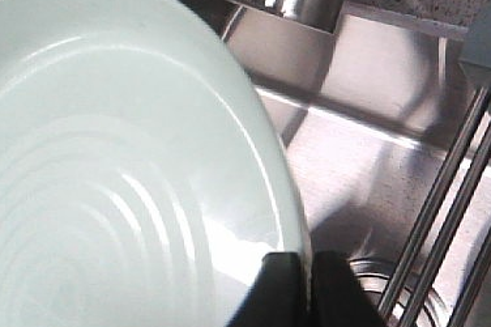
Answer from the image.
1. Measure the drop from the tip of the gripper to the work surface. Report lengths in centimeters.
About 15 cm.
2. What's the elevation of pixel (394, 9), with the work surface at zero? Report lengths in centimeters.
About 0 cm.
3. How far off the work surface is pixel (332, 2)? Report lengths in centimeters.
About 4 cm.
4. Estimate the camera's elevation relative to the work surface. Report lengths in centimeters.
About 26 cm.
